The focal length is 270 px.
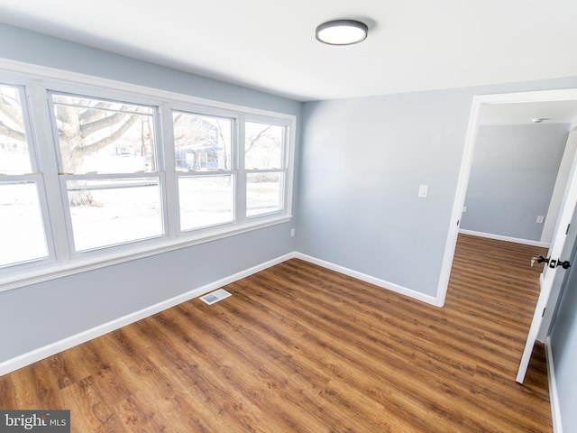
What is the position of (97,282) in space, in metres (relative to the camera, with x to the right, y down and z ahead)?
(-1.60, 0.56, 2.26)

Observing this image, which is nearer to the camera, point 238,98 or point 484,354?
point 484,354

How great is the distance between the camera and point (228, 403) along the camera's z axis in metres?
1.76

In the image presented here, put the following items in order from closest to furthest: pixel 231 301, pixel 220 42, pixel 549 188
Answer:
1. pixel 220 42
2. pixel 231 301
3. pixel 549 188

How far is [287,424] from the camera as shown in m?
1.64

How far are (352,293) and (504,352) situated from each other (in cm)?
146

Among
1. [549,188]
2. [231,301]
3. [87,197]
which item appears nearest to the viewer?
[87,197]

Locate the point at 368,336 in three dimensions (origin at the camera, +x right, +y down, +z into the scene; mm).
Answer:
(741, 1110, 2498)

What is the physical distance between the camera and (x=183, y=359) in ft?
6.94

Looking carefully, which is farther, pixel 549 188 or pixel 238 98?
pixel 549 188

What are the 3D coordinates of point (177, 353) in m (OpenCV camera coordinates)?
(-0.90, 1.11, 2.18)

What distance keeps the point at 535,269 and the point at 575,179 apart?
3505mm

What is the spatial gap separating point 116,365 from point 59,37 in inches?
92.5

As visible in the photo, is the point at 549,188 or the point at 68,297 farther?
the point at 549,188

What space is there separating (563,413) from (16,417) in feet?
10.7

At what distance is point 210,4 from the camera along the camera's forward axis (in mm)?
1337

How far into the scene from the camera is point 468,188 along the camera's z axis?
19.4ft

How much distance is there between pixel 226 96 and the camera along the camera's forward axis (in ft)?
9.45

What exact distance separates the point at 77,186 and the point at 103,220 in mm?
343

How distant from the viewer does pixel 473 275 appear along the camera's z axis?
12.7 feet

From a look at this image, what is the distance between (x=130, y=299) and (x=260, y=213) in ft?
6.04

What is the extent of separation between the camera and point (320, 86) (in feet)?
9.24

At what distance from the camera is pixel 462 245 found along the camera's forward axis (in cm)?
518
